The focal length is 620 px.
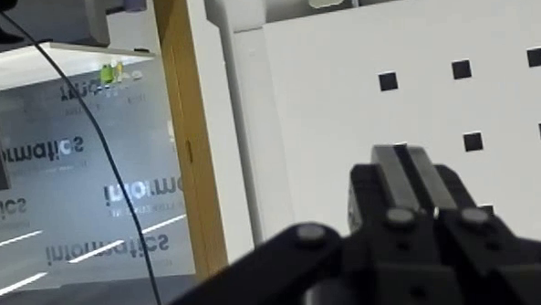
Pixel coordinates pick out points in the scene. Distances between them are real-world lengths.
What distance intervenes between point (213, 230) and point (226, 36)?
114.25 inches

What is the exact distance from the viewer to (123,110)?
3478 mm

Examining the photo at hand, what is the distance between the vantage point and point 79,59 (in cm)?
271.5

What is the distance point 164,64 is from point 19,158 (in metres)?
1.139

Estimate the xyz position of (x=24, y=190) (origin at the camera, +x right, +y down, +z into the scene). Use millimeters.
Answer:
(-1442, 217, 3703)

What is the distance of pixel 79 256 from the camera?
3749mm

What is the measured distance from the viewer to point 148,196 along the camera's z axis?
3.546 metres

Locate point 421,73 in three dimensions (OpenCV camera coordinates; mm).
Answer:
(81, -43, 333)

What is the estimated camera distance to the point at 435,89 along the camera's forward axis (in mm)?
332

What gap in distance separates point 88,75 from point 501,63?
3401 millimetres

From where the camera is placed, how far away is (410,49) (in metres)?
0.333

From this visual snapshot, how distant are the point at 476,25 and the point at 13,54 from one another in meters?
2.474

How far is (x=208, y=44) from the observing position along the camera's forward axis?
346mm

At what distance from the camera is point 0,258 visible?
3.861 m

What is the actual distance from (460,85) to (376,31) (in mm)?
53

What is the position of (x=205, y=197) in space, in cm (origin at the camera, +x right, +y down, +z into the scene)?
(-32.6, 22.5, 318.7)

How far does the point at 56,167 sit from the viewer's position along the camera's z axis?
363.4 centimetres

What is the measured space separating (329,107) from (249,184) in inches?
2.48
